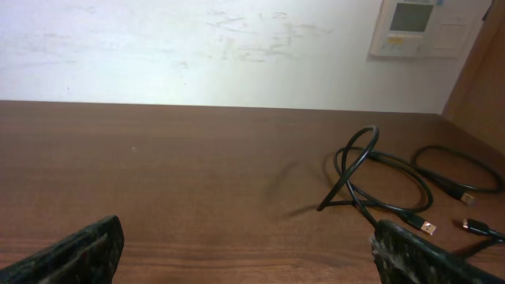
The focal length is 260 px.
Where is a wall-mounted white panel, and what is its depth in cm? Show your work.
Position in the image: (418, 28)
Edges: (375, 28), (472, 28)
Size in the image = 472 − 375 = 97 px
Physical size ≈ 21.9 cm
Distance from the camera = focal length × physical size ÷ size in the image = 260 × 21.9 ÷ 97 = 58.7 cm
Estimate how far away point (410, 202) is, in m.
0.367
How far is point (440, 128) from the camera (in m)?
0.594
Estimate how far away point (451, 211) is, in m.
0.354
